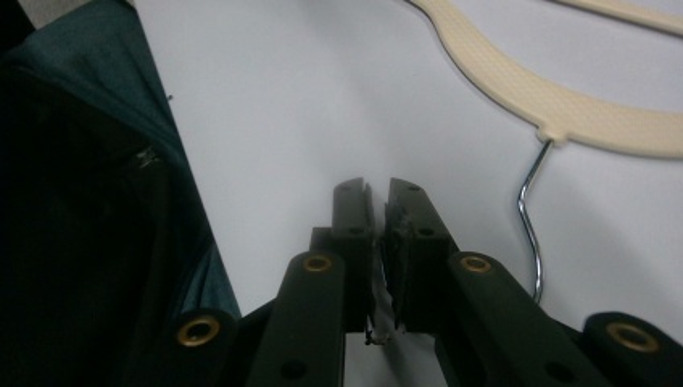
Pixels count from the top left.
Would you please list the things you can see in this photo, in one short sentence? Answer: I can see a black gripper, a cream hanger with a metal hook, part of another cream object, a white surface, and dark and teal fabric.
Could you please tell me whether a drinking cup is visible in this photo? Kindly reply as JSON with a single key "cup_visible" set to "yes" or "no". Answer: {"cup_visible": "no"}
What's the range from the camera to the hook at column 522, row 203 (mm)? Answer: 111
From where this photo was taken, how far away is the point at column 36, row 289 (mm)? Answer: 139
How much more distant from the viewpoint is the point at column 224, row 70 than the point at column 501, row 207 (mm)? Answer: 40
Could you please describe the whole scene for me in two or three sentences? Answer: A black two-fingered gripper reaches in from the bottom of the view over a smooth white surface. A cream clothes hanger with a bent metal hook lies to the upper right, with part of another cream object near the top corner. On the left, beyond the edge of the surface, there is dark and teal fabric.
